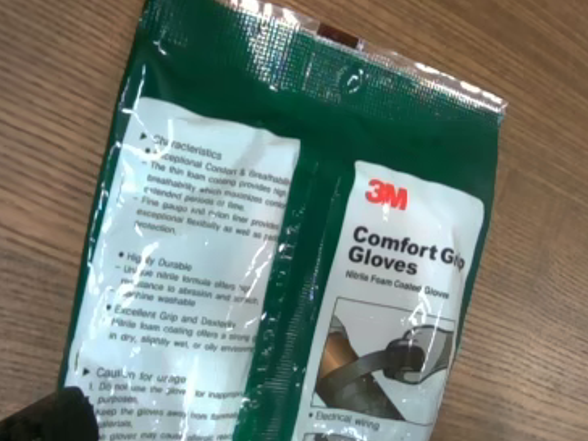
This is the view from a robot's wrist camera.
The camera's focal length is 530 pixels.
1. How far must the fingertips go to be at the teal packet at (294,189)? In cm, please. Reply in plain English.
About 9.3 centimetres from the teal packet.
